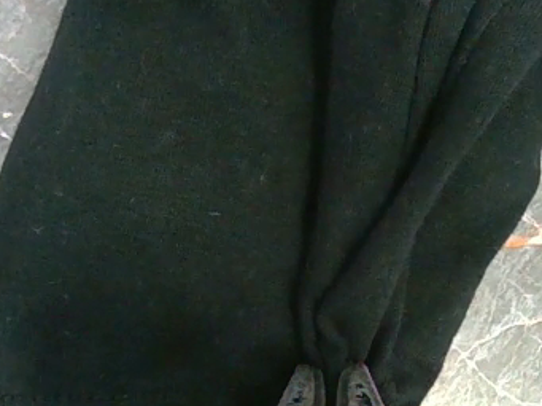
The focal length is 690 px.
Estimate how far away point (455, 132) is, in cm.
15.3
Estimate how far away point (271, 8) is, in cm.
14.0
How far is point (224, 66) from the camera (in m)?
0.14
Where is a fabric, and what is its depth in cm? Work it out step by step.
Location: (267, 185)
Endpoints: (32, 99), (484, 267)
Size in the image = sqrt((484 - 32)^2 + (267 - 99)^2) = 482 px
Real size: about 10.3 cm
Depth = focal length * real size / size in the image = 690 * 10.3 / 482 = 14.7 cm
